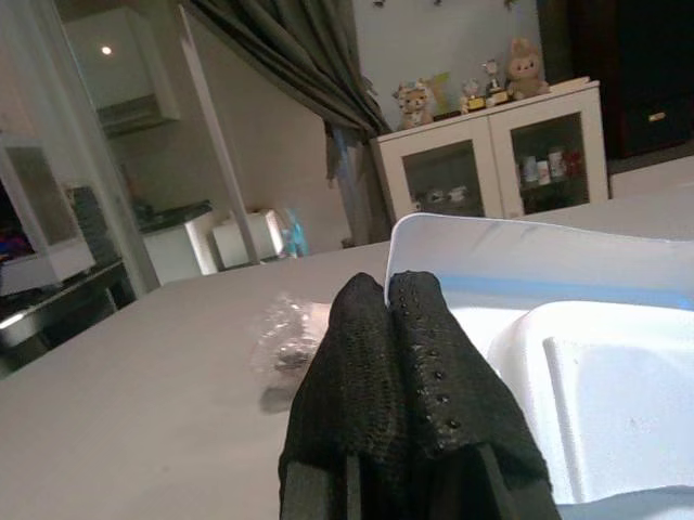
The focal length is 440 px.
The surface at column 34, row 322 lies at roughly 40.6 inches from the camera.
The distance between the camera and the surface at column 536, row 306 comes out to 5.7 inches.
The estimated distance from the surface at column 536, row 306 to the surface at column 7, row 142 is 52.6 inches.
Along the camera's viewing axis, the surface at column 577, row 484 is 3.9 inches out.
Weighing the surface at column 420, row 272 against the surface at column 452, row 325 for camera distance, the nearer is the surface at column 452, row 325.
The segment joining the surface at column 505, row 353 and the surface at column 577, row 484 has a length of 1.5 inches.
